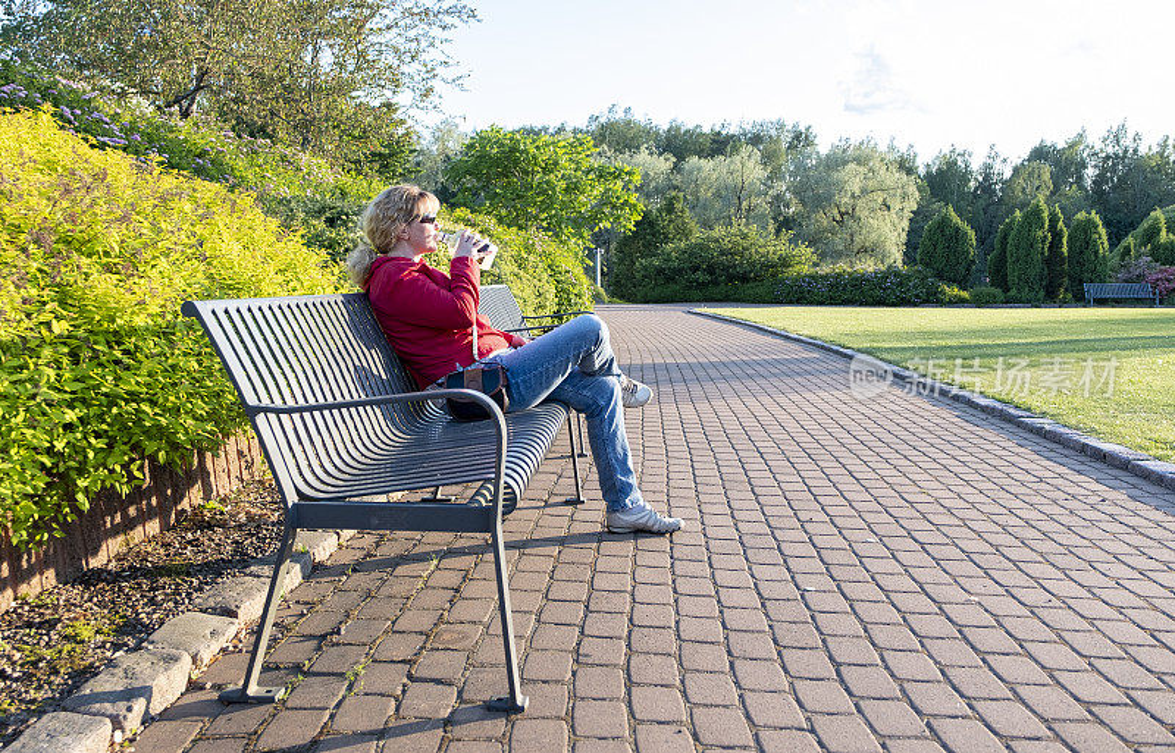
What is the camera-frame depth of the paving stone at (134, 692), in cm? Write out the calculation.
Edges: (63, 707), (191, 659)
True size across the view ≈ 38.6 cm
Size in pixels = √((191 − 63)² + (707 − 659)²) = 137 px
Focal length ≈ 830 px
Depth = focal length × true size ÷ size in pixels = 830 × 38.6 ÷ 137 = 233.9 cm
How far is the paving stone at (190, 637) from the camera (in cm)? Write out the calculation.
Edges: (144, 642), (230, 641)
True size across the view ≈ 27.8 cm
Size in pixels = √((230 − 144)² + (642 − 641)²) = 86 px
Depth = focal length × true size ÷ size in pixels = 830 × 27.8 ÷ 86 = 268.3 cm
